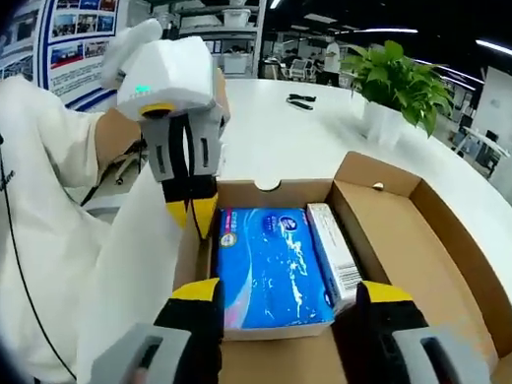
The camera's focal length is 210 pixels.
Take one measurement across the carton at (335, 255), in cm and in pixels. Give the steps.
True span ~ 3.0 cm
Edge pixels: (319, 260), (350, 251)
Apparent span = sqrt((350 - 319)**2 + (260 - 251)**2) = 32 px
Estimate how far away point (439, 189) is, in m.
0.433
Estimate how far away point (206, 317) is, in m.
0.064
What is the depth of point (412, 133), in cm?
80.3
